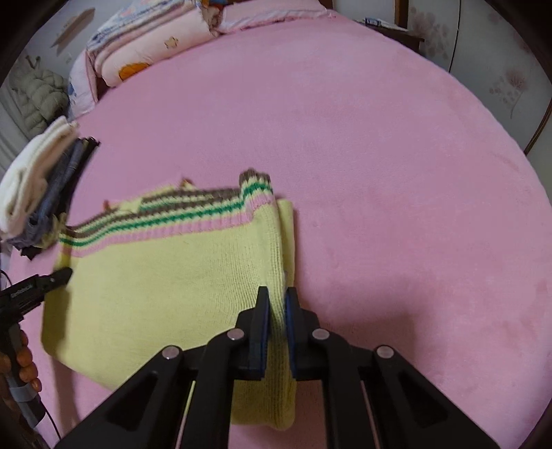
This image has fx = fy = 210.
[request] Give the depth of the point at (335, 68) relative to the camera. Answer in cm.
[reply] 29.1cm.
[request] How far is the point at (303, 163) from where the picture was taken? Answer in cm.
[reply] 19.4cm.
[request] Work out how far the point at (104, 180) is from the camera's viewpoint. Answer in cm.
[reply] 26.0cm.
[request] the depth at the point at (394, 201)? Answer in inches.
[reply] 6.3in.
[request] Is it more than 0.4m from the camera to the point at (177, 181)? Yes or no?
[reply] No.
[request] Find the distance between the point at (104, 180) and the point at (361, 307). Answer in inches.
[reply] 15.7in.
